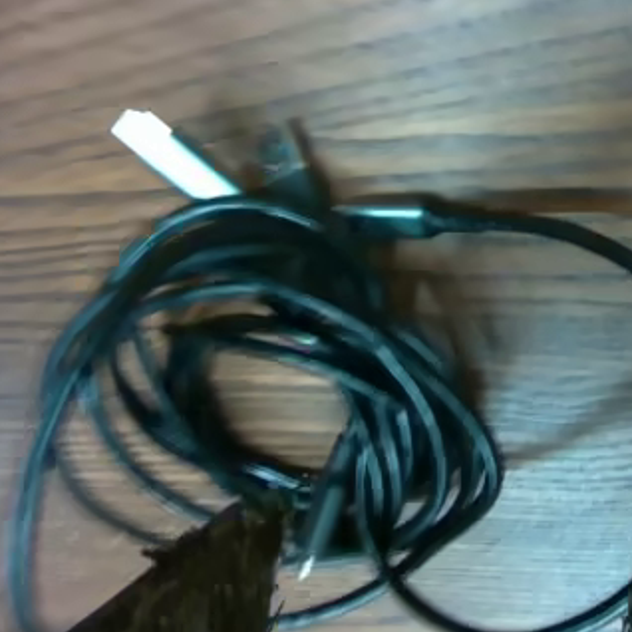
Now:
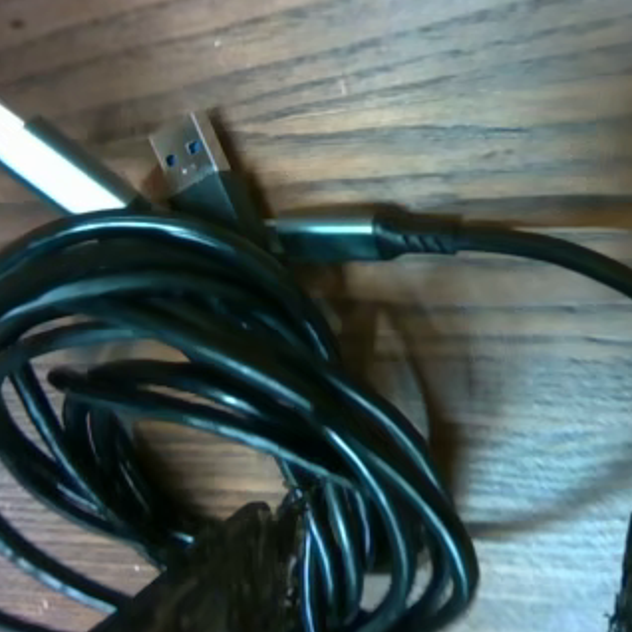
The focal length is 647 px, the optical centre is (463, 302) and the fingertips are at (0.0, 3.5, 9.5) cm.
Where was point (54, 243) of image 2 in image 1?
[177, 220]
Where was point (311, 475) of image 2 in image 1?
[370, 406]
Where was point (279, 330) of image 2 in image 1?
[348, 288]
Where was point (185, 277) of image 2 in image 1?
[279, 247]
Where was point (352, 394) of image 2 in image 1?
[405, 337]
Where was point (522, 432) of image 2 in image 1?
[531, 376]
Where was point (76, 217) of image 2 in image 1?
[201, 201]
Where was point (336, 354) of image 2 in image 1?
[391, 308]
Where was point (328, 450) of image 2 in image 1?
[390, 379]
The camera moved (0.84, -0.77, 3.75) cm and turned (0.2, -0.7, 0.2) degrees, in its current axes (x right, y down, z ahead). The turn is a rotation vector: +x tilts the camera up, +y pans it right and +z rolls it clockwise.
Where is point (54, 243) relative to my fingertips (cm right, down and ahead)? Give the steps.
Match in image 1: (177, 220)
Lens distortion: small
Without the rotation = (177, 220) rotated by (-0.2, 0.7, -0.2) degrees = (186, 224)
Shift in x = 186 - 54 = 132 px
Pixels from centre = 186 - 463 = -277 px
Depth = (focal length · move right - pixels from centre · move ahead) / shift = (647 · 0.84 - (-277) · 3.75) / 132 = (543.48 - (-1038.75)) / 132 = 1582.23 / 132 = 12.0 cm
Right of the camera = (x - centre x) · depth / focal length = (54 - 463) · 12.0 / 647 = -7.6 cm
Down from the camera = (y - centre y) · depth / focal length = (243 - 302) · 12.0 / 647 = -1.1 cm
From the fingertips = (right, down, depth) - fingertips = (-7.6, -1.1, 12.0) - (0.0, 3.5, 9.5) = (-7.6, -4.6, 2.5) cm
If I closed now, would that point be between the fingertips? no
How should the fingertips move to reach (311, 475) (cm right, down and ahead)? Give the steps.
Match in image 1: (370, 406)
Lens distortion: small
Without the rotation = (370, 406) rotated by (-0.2, 0.7, -0.2) degrees = (378, 408)
Shift in x = 378 - 311 = 67 px
Pixels from centre = 378 - 463 = -85 px
Depth = (focal length · move right - pixels from centre · move ahead) / shift = (647 · 0.84 - (-85) · 3.75) / 67 = (543.48 - (-318.75)) / 67 = 862.23 / 67 = 12.9 cm
Right of the camera = (x - centre x) · depth / focal length = (311 - 463) · 12.9 / 647 = -3.0 cm
Down from the camera = (y - centre y) · depth / focal length = (475 - 302) · 12.9 / 647 = 3.4 cm
From the fingertips = (right, down, depth) - fingertips = (-3.0, 3.4, 12.9) - (0.0, 3.5, 9.5) = (-3.0, -0.1, 3.4) cm
If I closed now, would that point be between the fingertips? no
